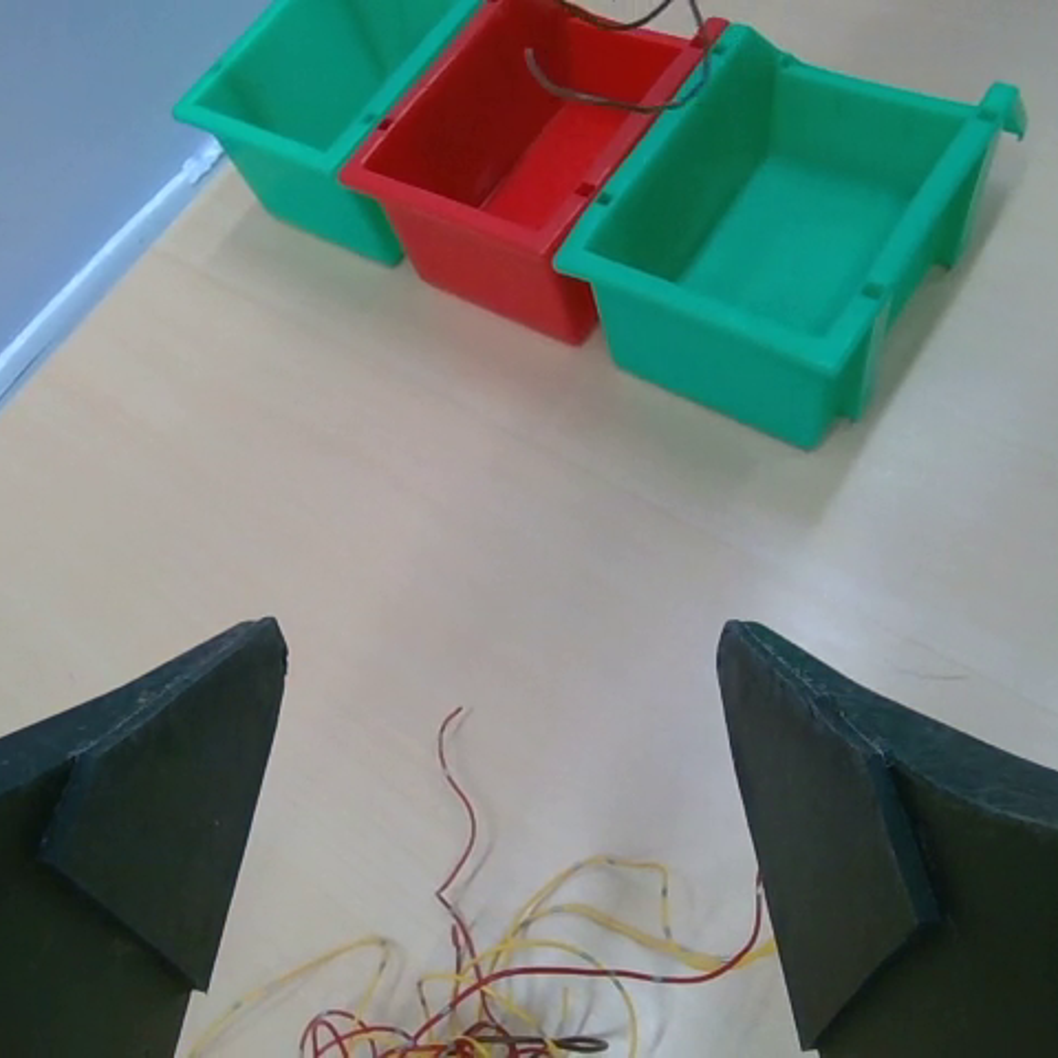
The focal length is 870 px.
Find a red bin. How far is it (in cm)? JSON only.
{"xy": [486, 166], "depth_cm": 44.7}
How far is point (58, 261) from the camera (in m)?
0.52
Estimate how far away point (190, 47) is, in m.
0.52
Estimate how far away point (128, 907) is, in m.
0.10
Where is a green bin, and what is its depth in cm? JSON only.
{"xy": [754, 252], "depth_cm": 40.7}
